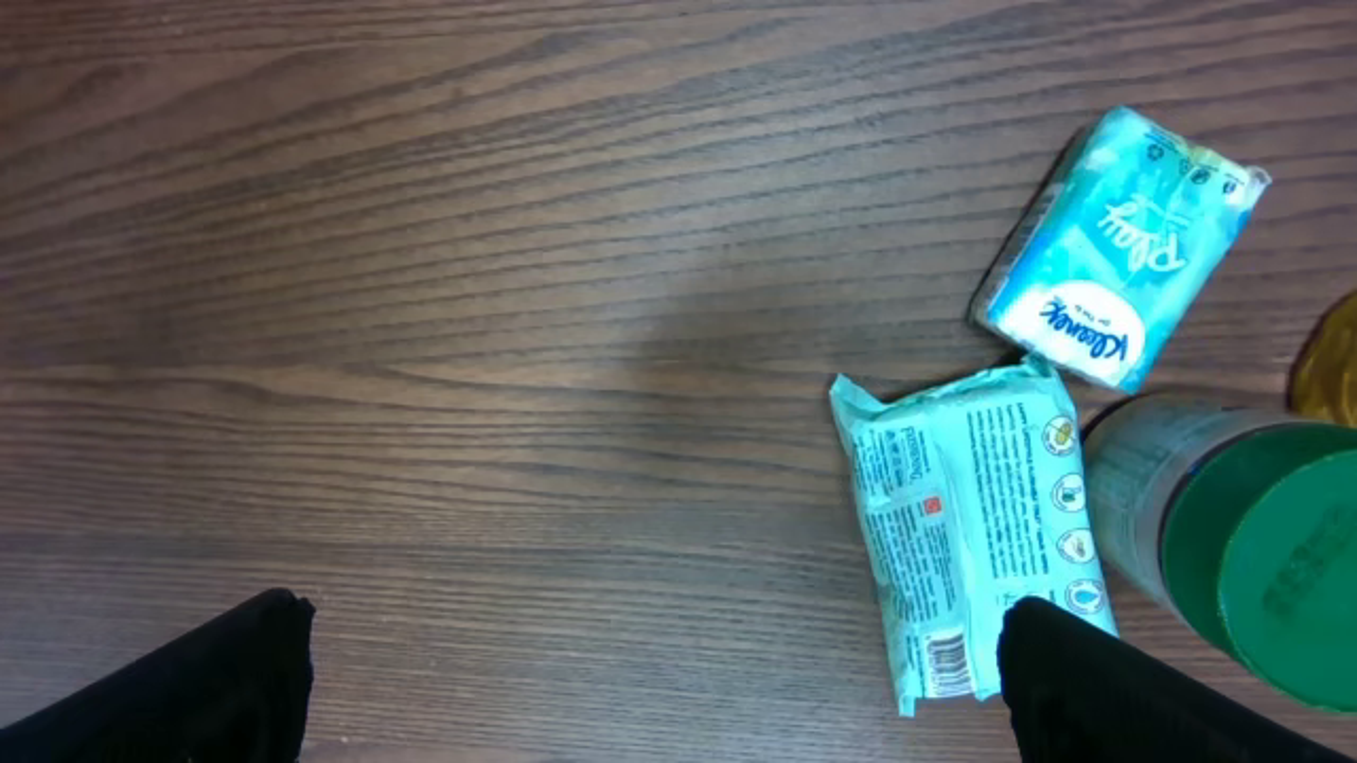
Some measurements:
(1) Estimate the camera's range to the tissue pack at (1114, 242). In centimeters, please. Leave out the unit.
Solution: 20.6
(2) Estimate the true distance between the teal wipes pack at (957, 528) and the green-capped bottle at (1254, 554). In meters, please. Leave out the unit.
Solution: 0.079
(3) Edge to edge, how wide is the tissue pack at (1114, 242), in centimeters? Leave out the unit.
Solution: 5.6
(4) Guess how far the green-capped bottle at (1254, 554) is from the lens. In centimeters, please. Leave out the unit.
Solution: 16.0
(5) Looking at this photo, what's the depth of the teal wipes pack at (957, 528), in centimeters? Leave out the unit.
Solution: 22.5
